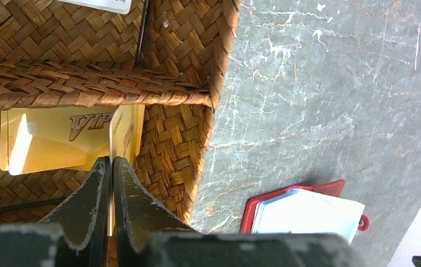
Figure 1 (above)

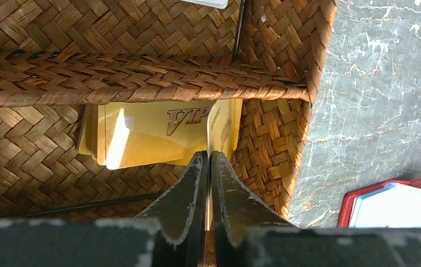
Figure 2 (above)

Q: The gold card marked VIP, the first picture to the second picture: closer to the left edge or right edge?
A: Right edge.
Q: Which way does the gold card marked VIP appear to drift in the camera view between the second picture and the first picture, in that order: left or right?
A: Left.
